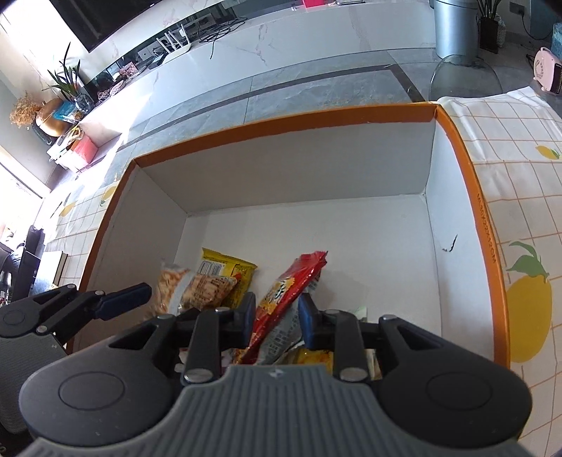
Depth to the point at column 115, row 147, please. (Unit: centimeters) It's roughly 158 centimeters from the lens.
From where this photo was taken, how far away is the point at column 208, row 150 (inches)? Close to 9 inches.
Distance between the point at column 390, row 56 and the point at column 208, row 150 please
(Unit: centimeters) Around 138 centimeters.
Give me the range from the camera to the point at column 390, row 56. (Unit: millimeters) Estimated at 1055 millimeters.
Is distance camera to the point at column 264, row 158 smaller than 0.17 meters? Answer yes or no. no
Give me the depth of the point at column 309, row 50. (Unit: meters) I'd estimate 1.18 meters.
